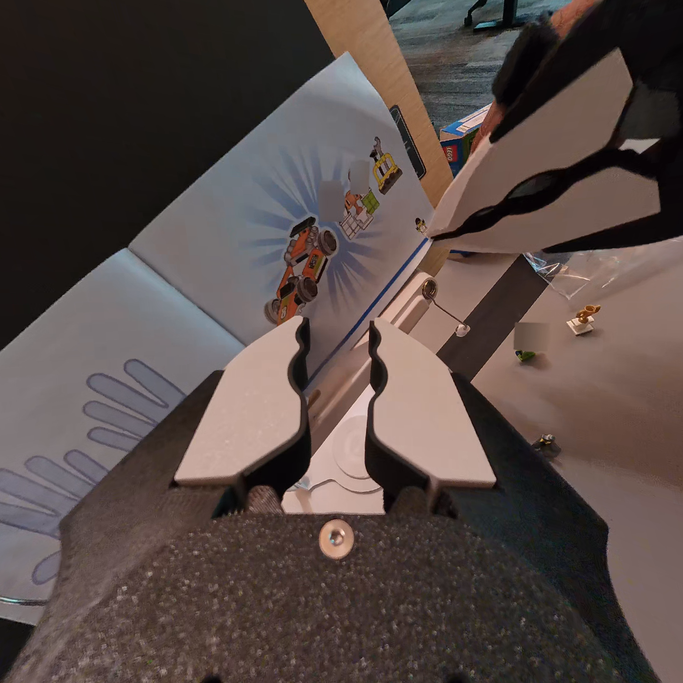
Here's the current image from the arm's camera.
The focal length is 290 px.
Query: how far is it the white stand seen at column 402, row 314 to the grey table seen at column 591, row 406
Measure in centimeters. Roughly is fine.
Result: approx 22 cm
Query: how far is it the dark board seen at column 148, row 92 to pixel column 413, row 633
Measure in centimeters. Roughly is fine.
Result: approx 16 cm
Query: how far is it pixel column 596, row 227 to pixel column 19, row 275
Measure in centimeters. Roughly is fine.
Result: approx 22 cm
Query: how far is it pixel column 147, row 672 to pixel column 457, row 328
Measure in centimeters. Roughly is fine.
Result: approx 34 cm
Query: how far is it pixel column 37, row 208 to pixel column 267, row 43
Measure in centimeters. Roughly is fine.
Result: approx 11 cm
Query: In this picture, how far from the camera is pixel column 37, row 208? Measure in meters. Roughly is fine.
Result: Its depth is about 0.09 m.
